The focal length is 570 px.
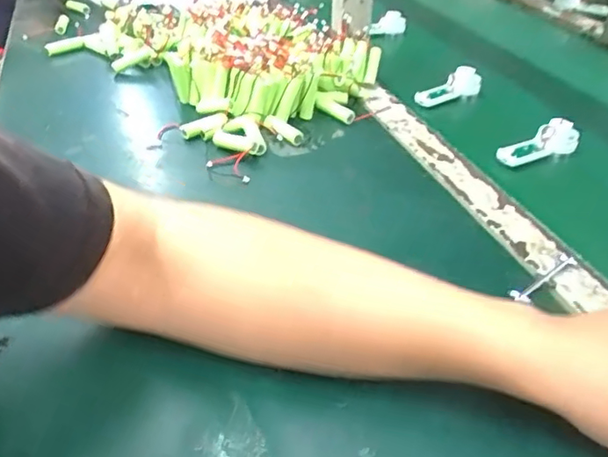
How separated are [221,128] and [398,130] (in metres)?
0.194

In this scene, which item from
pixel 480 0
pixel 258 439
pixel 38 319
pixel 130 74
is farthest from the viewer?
pixel 480 0

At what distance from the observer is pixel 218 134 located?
55.3cm

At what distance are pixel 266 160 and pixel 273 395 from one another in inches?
10.92

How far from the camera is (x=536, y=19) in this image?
1.085 m

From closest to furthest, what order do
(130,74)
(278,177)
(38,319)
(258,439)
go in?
(258,439) < (38,319) < (278,177) < (130,74)

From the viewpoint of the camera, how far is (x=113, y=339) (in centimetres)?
36.3

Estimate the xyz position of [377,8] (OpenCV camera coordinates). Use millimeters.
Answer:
(161, -482, 1248)

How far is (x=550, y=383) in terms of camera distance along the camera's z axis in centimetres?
29.3

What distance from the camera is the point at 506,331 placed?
306 mm

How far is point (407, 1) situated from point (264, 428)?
1.020 m

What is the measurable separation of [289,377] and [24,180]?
0.590ft

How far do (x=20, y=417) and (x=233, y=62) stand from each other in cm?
41.0

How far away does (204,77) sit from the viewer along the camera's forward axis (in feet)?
2.031

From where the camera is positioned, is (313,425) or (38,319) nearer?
(313,425)

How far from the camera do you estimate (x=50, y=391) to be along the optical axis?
0.334 metres

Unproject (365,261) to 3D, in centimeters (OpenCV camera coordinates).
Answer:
(3.5, 1.9, 33.1)

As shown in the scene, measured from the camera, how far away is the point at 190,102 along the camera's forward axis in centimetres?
62.7

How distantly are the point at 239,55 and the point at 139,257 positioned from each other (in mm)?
360

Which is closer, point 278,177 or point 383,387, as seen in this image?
point 383,387

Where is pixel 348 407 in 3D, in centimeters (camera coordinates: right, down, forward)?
(2.5, 10.1, 32.3)

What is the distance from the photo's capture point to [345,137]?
1.944 ft

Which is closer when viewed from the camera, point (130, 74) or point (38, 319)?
point (38, 319)
